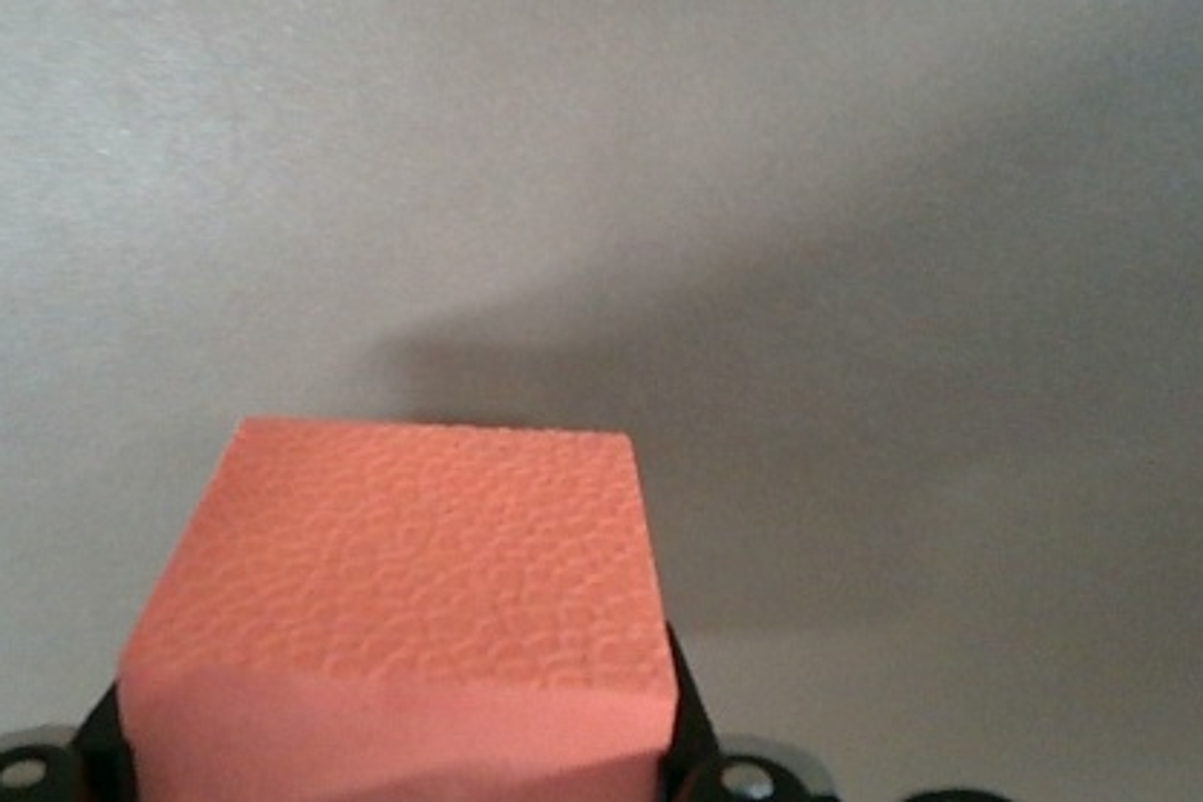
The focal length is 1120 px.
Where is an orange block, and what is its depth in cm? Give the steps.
Pixel: (396, 676)
Edge pixels: (119, 690), (673, 690)
Size in pixels = 673 − 119 = 554 px
Real size ≈ 6.1 cm
Distance from the camera = focal length × real size / size in pixels = 1120 × 6.1 / 554 = 12.3 cm
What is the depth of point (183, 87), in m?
0.201
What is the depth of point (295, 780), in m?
0.123
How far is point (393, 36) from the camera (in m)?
0.197
